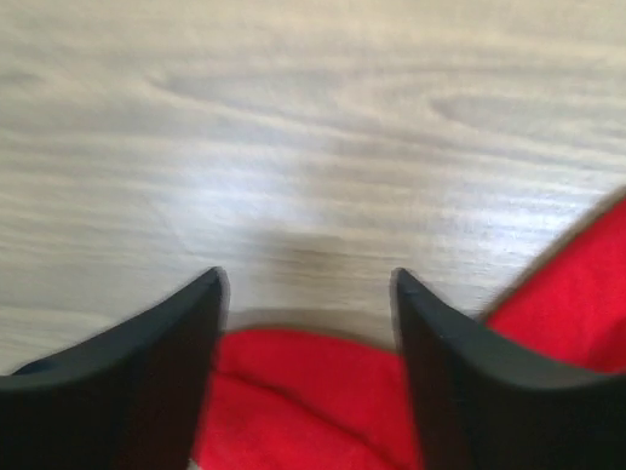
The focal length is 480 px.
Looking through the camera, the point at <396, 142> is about 20.4 centimeters away.
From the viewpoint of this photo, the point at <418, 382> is 11.0 centimeters away.
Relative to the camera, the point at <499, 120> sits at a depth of 20.1 centimeters.
